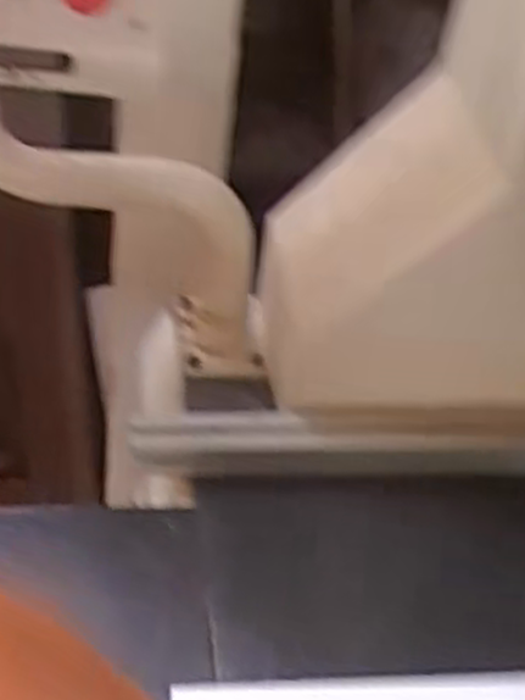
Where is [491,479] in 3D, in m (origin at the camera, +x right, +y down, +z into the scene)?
(0.209, 0.122, 0.913)

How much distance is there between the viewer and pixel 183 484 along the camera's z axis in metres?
0.86

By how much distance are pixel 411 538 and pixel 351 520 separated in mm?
56

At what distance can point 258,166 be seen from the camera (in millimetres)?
1387

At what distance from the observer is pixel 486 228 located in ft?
2.87

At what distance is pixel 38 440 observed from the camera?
66.37 inches

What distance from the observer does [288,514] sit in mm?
888

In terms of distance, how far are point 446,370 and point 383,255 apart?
0.13m

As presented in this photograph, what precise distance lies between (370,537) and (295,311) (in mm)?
268

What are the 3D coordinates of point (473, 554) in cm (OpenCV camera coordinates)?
(18.8, 18.6, 88.2)

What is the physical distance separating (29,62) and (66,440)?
39.32 inches

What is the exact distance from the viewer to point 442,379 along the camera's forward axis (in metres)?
0.98

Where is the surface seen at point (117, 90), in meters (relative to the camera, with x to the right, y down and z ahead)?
(-0.119, -0.207, 0.794)

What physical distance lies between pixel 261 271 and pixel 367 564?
341 millimetres

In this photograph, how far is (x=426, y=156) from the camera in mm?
904

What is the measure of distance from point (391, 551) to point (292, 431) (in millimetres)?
142

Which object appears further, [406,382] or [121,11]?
[406,382]

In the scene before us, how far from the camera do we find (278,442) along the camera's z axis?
2.867ft

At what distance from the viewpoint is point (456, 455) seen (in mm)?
901
